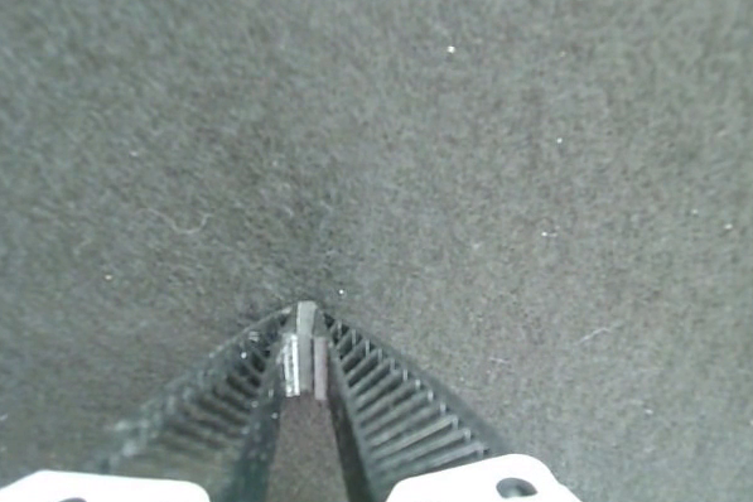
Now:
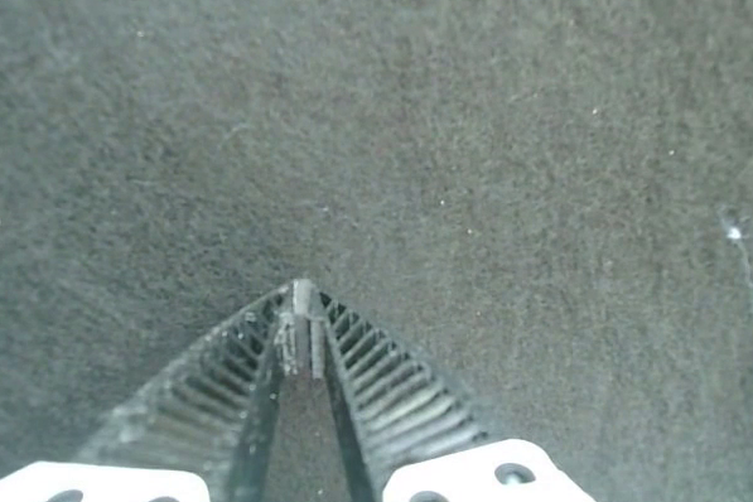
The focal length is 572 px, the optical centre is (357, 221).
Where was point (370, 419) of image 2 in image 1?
moved
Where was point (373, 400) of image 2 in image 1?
moved
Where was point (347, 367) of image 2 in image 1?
on the gripper
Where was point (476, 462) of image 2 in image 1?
on the gripper
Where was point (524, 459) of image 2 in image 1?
on the gripper
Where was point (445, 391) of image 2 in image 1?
on the gripper
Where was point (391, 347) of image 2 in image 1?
on the gripper
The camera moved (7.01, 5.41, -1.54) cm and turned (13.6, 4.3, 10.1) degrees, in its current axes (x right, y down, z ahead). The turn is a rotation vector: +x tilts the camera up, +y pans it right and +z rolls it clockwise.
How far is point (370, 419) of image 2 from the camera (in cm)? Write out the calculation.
Match in image 1: it moved, so can't triangulate
Estimated depth ≈ 9.2 cm
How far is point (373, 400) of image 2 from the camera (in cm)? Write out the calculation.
Match in image 1: it moved, so can't triangulate
Estimated depth ≈ 9.6 cm
